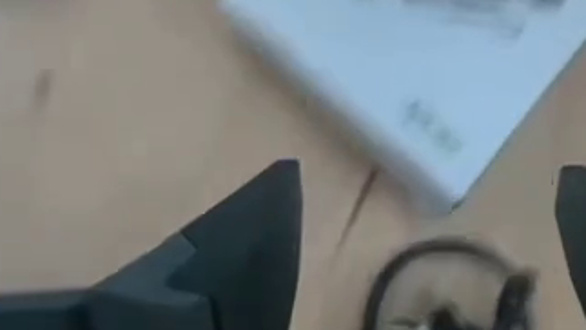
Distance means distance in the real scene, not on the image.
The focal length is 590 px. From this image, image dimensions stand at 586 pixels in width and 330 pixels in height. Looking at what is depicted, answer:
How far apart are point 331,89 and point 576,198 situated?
0.078m

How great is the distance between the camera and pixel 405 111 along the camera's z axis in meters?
0.155

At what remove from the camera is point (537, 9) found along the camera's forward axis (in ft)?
0.565

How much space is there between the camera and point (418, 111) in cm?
15.5

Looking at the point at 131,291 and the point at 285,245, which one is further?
the point at 285,245

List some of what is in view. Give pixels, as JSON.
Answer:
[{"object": "black coiled cable", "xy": [445, 321]}]

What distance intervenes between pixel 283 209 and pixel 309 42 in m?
0.078

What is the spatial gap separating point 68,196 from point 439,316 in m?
0.094

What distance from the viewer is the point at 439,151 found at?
153 millimetres

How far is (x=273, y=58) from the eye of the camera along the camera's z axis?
0.164 metres

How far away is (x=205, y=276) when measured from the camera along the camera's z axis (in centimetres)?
6.9

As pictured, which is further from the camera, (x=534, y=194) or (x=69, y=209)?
(x=534, y=194)

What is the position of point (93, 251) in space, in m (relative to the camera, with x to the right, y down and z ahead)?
(-0.045, 0.019, 0.146)

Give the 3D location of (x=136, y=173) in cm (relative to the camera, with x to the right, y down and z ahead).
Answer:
(-3.8, 0.2, 15.3)

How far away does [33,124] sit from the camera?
151mm

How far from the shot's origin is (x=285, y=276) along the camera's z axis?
0.306 ft

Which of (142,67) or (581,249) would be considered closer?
(581,249)

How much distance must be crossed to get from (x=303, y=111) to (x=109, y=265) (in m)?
0.062
